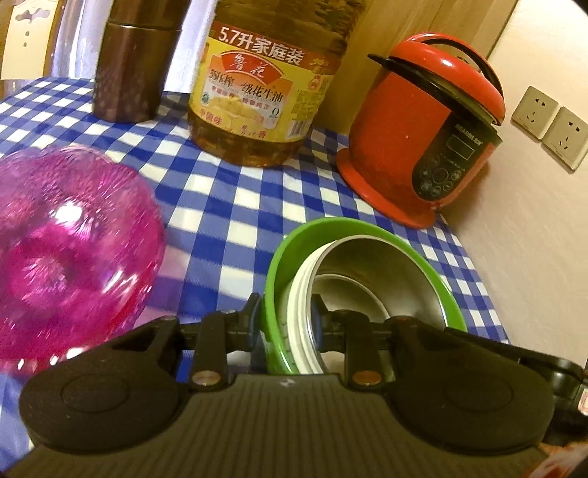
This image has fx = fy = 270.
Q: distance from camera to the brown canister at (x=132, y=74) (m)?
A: 0.270 m
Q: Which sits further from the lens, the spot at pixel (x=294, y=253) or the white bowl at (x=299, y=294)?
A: The spot at pixel (x=294, y=253)
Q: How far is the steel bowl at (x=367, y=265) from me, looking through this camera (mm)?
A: 185 mm
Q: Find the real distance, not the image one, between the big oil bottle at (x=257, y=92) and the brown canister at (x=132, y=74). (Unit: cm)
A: 17.9 cm
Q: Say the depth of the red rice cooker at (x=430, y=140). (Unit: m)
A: 0.289 m
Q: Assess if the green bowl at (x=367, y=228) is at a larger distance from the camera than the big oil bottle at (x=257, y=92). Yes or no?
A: No
